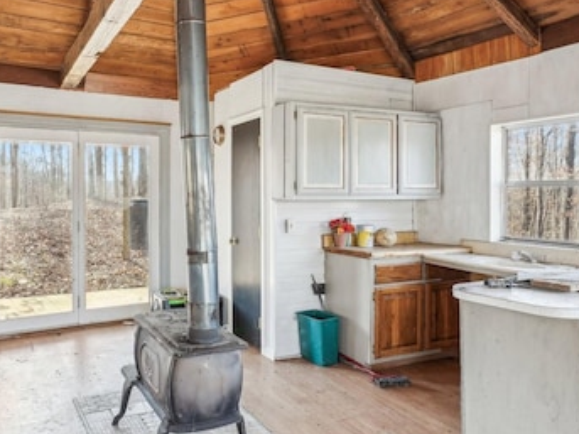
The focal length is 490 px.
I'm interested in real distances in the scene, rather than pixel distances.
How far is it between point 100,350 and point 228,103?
8.77 feet

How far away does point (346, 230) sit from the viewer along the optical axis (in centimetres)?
453

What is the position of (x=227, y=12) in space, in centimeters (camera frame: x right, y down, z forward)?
(-64, -205, 484)

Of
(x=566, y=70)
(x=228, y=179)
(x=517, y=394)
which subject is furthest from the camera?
(x=228, y=179)

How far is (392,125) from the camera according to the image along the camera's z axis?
461cm

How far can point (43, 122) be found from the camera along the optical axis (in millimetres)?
4825

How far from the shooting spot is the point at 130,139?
5363mm

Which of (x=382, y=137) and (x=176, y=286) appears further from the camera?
(x=176, y=286)

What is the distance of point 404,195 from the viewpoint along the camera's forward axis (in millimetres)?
4702

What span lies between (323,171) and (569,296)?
212 cm

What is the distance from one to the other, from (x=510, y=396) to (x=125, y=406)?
2149 millimetres

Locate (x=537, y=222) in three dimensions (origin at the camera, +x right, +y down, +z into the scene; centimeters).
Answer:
(199, 3, 437)

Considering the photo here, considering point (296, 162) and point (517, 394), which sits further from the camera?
point (296, 162)

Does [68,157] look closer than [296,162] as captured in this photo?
No

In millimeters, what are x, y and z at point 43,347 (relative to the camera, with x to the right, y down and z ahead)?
(-2362, 1243, 4484)

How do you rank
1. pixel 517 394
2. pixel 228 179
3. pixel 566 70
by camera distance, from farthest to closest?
pixel 228 179, pixel 566 70, pixel 517 394

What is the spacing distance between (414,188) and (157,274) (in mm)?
2929

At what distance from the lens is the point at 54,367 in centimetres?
399

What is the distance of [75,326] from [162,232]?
1.40 m

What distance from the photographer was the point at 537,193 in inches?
172

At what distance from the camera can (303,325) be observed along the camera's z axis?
4.38 meters

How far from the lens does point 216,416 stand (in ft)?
8.49

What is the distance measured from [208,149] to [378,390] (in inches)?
89.2
